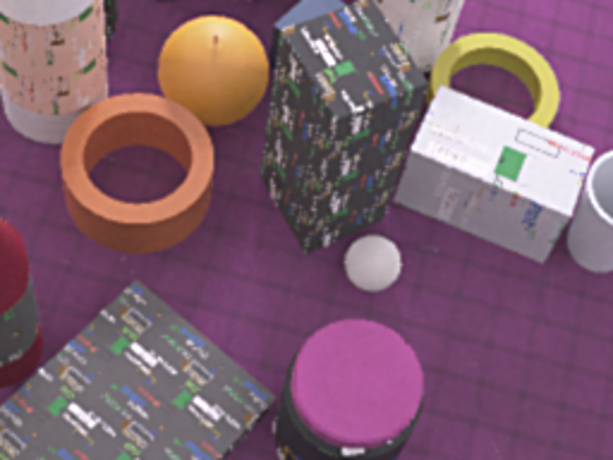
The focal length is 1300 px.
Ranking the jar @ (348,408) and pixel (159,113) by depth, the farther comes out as pixel (159,113).
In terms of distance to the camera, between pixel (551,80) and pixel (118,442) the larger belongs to pixel (551,80).
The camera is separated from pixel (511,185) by 91.8 centimeters.
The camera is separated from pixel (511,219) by 94.6 centimeters.
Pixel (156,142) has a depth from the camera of 98.6 centimeters.
